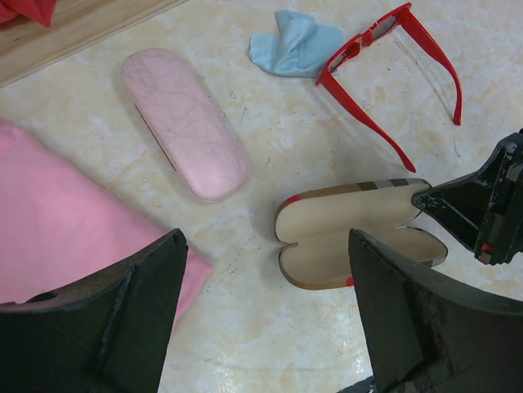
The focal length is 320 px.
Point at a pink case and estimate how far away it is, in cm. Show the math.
Location: (178, 112)
Endpoints: (138, 51), (231, 193)
Span in the image = sqrt((231 - 138)^2 + (193 - 51)^2) = 170 px
Physical span ≈ 15.7 cm
Distance = focal length * physical span / span in the image = 320 * 15.7 / 170 = 29.6 cm
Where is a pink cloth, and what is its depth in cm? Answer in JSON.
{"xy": [66, 228], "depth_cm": 25.5}
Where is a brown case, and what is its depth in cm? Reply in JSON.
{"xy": [315, 220], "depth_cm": 29.2}
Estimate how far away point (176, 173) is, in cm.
30.9
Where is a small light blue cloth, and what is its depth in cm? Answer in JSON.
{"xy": [298, 52], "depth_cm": 35.0}
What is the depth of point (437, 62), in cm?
40.5
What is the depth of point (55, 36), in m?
0.28
